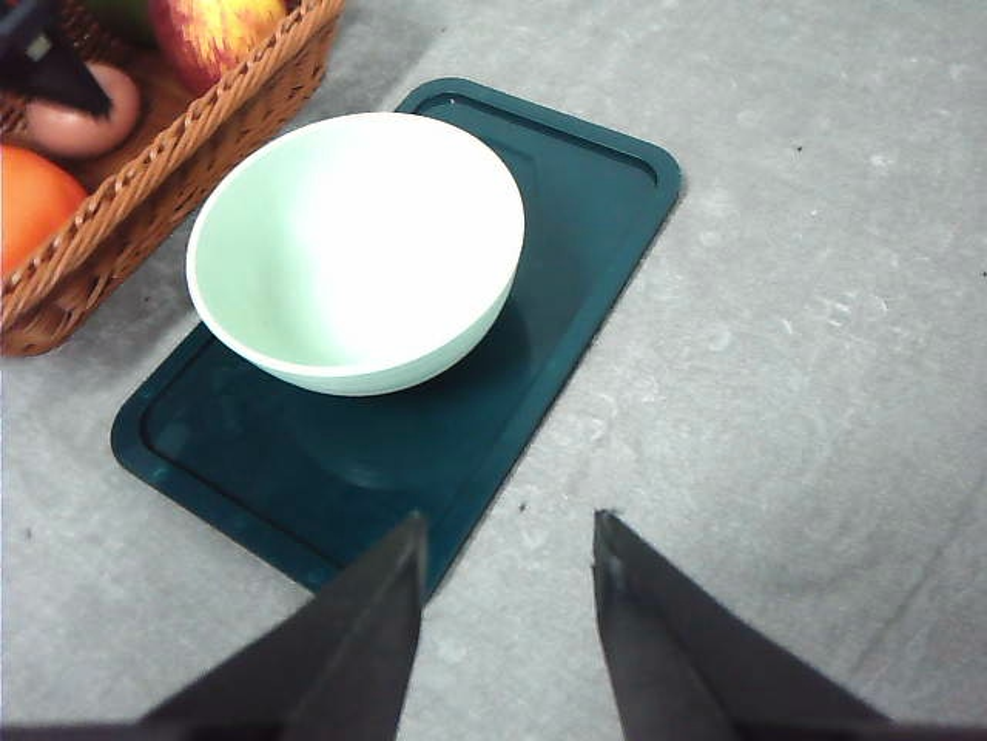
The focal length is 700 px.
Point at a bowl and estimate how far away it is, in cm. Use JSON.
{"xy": [355, 253], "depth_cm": 32.6}
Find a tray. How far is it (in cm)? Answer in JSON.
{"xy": [303, 474], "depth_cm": 29.1}
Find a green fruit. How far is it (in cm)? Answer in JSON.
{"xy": [131, 23], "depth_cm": 39.3}
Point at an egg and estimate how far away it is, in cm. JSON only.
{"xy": [59, 130], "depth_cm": 36.6}
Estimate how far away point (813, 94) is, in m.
0.381
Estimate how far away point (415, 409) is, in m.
0.303
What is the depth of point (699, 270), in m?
0.331
